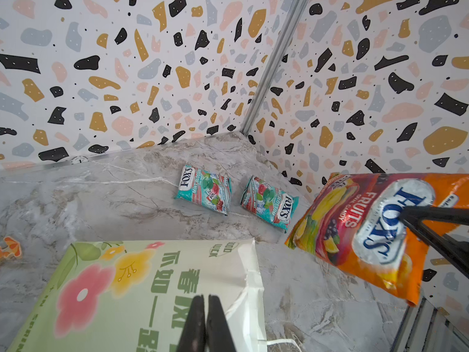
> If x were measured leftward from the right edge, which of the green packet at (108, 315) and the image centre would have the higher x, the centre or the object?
the object
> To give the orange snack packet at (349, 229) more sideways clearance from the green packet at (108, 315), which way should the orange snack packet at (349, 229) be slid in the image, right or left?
right
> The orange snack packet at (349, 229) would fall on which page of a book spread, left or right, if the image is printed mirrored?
left
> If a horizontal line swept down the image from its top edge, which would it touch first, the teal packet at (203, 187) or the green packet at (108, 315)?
the teal packet
